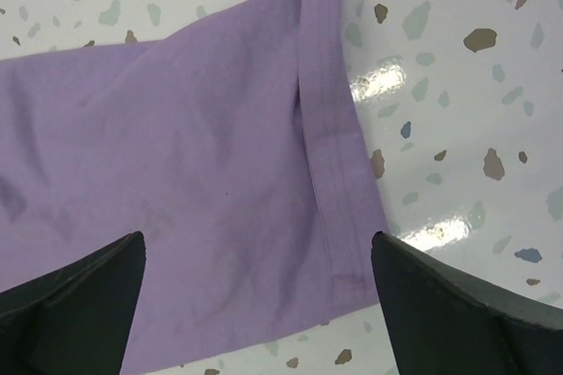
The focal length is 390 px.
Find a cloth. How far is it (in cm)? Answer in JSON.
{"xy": [209, 139], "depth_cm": 28.9}
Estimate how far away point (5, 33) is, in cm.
31.6
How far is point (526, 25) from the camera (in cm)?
24.0
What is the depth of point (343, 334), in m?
0.283
